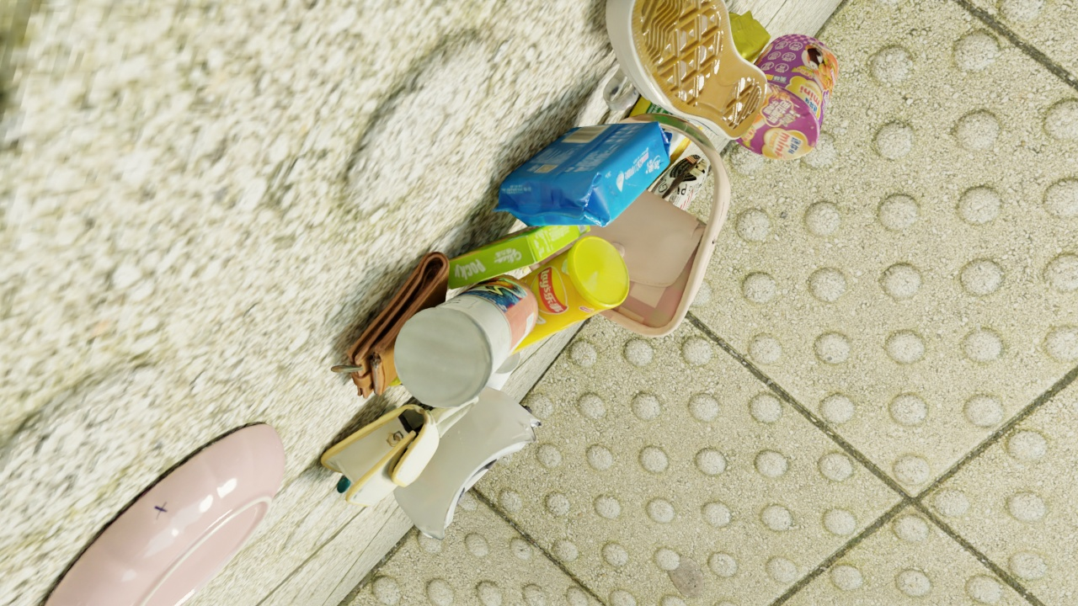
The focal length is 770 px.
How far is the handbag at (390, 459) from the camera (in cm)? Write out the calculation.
Edge pixels: (338, 485), (479, 399)
Actual size across the view ≈ 18.3 cm
Apparent size = √((479 − 338)² + (485 − 399)²) = 165 px
Depth = focal length × actual size ÷ apparent size = 770 × 18.3 ÷ 165 = 85.4 cm
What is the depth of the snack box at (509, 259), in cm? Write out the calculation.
Edge pixels: (448, 274), (588, 227)
Actual size across the view ≈ 13.2 cm
Apparent size = √((588 − 448)² + (274 − 227)²) = 148 px
Depth = focal length × actual size ÷ apparent size = 770 × 13.2 ÷ 148 = 68.7 cm
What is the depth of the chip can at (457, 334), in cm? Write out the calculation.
Edge pixels: (513, 278), (414, 397)
Actual size across the view ≈ 12.8 cm
Apparent size = √((513 − 414)² + (397 − 278)²) = 155 px
Depth = focal length × actual size ÷ apparent size = 770 × 12.8 ÷ 155 = 63.6 cm
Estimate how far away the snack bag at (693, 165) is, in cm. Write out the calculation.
Edge pixels: (748, 11), (662, 196)
Actual size across the view ≈ 23.4 cm
Apparent size = √((748 − 662)² + (196 − 11)²) = 204 px
Depth = focal length × actual size ÷ apparent size = 770 × 23.4 ÷ 204 = 88.3 cm
